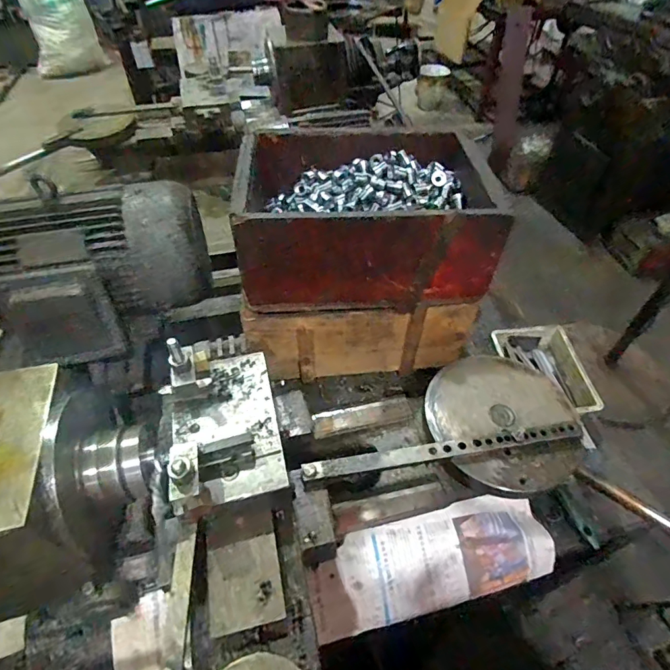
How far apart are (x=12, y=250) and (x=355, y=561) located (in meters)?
0.609

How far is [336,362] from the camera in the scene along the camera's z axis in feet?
2.443

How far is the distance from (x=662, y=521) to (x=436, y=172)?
1.744ft

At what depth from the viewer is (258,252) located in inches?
22.33

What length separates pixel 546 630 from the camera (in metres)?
1.136

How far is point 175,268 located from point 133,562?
0.382 meters

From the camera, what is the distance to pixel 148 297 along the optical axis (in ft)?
2.130

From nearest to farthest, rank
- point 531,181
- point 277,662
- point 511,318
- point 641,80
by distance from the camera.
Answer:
point 277,662
point 511,318
point 641,80
point 531,181

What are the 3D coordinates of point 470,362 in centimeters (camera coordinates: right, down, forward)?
(18.8, 3.8, 61.6)

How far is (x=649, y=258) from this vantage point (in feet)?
6.874

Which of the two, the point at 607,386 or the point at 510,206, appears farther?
the point at 510,206

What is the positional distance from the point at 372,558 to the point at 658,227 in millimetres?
2226

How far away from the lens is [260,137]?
2.295 ft

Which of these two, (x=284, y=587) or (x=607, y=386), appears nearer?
(x=284, y=587)

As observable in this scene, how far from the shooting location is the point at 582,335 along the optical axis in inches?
70.33

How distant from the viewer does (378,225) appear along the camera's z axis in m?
0.551

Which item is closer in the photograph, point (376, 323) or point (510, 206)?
point (376, 323)

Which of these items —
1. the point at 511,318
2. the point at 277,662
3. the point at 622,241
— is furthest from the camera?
the point at 622,241

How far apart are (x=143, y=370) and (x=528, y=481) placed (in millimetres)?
553

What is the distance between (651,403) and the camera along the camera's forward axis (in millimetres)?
1653

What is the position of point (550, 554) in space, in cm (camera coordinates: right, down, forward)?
(27.3, 27.8, 56.4)

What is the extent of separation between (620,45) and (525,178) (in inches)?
28.48

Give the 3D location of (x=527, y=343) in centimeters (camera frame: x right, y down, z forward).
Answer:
(34.7, 1.6, 79.9)
